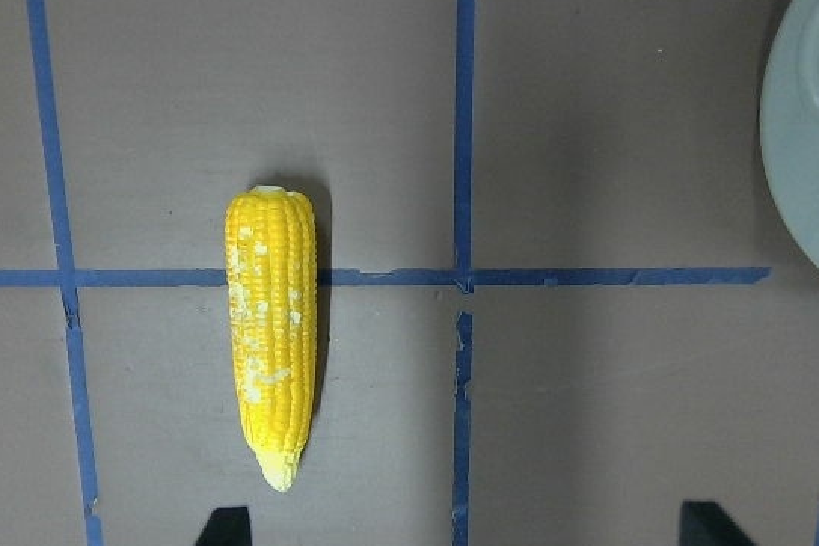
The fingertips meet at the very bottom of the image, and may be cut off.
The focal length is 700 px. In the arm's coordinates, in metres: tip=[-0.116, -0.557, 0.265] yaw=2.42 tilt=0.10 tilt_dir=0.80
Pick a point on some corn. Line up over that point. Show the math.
Corn: at (272, 344)
Where the gripper would land: (427, 273)
Offset right in the picture ~ -0.089 m
Offset up in the picture ~ -0.032 m
Picture right, in the arm's axes = (cos(yaw), sin(yaw)) = (cos(2.42), sin(2.42)) = (-0.751, 0.661)
Picture up, in the arm's axes = (-sin(yaw), cos(yaw)) = (-0.661, -0.751)
Move = offset right * picture right + offset up * picture up = -0.089 * (-0.751, 0.661) + (-0.032) * (-0.661, -0.751) = (0.088, -0.035) m
Target = tip + move = (-0.116, -0.557) + (0.088, -0.035) = (-0.028, -0.592) m
Length of the move = sqrt(0.088**2 + (-0.035)**2) = 0.095 m
Lined up already (within 0.02 m)? 0.095 >= 0.02, so no
